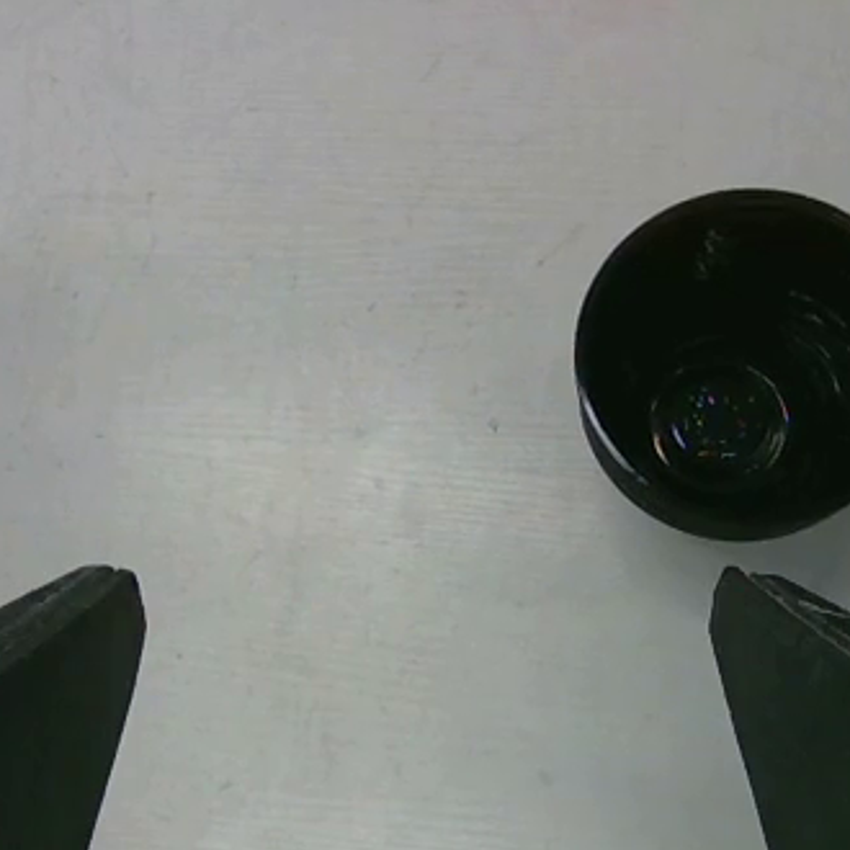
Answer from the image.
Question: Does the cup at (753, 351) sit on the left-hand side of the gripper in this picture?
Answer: No

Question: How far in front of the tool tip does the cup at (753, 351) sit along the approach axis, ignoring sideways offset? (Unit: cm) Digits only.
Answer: 14.6

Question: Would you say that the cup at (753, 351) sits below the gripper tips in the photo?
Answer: No

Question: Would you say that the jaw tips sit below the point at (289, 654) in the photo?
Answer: No

